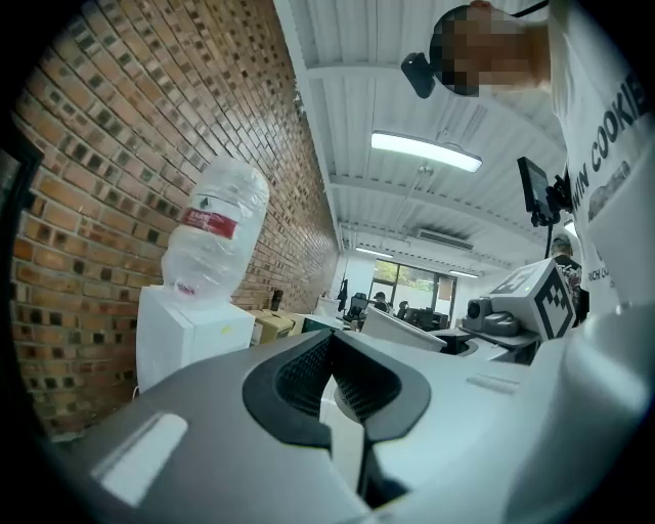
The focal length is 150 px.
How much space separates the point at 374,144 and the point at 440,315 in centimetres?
460.6

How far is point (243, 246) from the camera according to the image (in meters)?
0.429

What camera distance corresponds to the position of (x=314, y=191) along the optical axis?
187.4cm

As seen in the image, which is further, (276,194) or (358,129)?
(358,129)

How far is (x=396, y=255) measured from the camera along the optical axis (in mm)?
4385

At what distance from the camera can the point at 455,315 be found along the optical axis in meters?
4.165

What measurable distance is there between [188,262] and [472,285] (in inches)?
259.43

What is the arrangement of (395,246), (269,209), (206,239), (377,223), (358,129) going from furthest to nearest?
(395,246), (377,223), (358,129), (269,209), (206,239)

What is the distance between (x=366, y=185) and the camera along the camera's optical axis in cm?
238.9

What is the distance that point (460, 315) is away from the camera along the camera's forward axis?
4.134 m

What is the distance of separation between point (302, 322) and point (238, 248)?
43.86 inches

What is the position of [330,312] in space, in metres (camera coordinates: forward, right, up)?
(3.580, 0.023, -1.281)

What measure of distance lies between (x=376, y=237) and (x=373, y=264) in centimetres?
89.7

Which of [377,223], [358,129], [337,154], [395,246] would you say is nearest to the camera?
[358,129]

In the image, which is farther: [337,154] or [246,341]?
[337,154]

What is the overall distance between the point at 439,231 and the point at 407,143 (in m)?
2.759

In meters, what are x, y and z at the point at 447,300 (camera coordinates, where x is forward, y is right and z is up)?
(4.280, 3.913, -1.360)

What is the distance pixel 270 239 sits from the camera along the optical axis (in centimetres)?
123.0

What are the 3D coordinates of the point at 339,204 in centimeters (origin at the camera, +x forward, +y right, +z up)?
(333.7, 22.7, 123.6)

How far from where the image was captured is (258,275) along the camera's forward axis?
3.843ft

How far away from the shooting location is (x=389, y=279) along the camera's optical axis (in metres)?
4.495

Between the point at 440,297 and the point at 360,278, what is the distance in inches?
109.39

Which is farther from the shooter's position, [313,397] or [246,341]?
[246,341]
